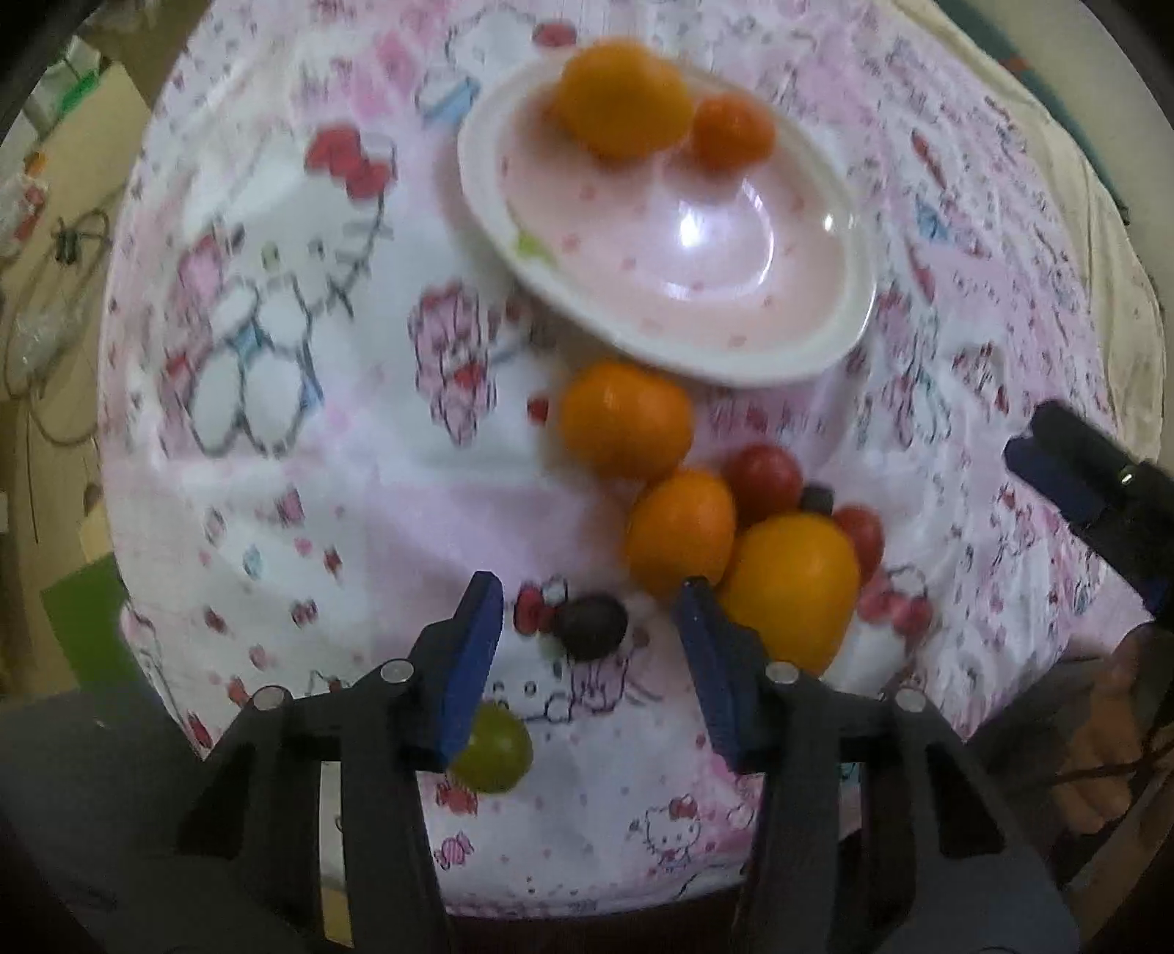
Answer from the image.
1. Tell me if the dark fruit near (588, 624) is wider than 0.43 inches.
yes
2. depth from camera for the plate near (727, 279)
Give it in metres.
0.18 metres
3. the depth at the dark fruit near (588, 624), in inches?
6 inches
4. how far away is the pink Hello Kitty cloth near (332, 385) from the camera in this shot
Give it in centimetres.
13 centimetres
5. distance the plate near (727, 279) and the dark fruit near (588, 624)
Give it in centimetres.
15 centimetres
